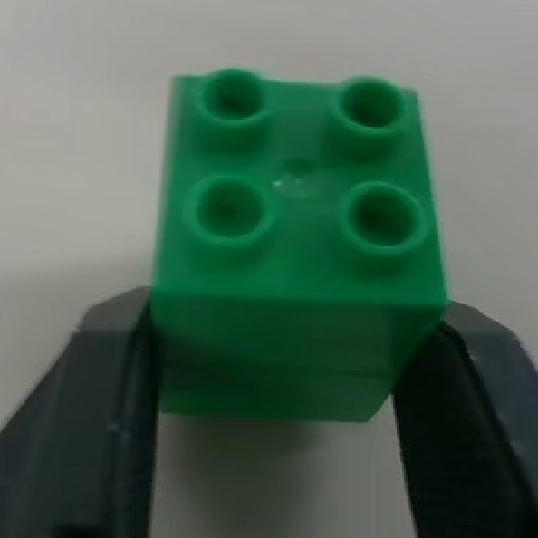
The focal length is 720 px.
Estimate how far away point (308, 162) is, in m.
0.084
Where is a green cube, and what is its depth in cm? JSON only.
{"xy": [301, 290], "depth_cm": 7.5}
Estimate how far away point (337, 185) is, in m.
0.082
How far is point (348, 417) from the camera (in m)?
0.095
